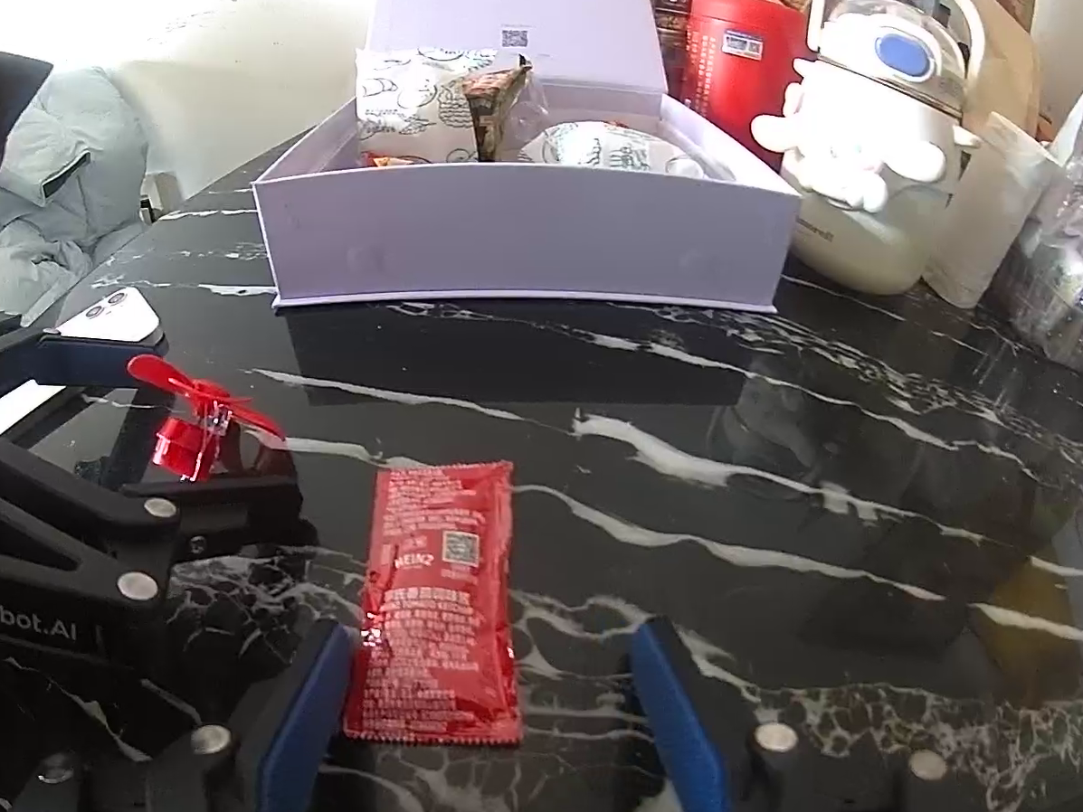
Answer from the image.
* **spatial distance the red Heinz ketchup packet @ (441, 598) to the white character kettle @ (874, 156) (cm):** 25.2
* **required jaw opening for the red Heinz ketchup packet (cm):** 3.6
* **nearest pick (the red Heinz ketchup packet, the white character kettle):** red Heinz ketchup packet
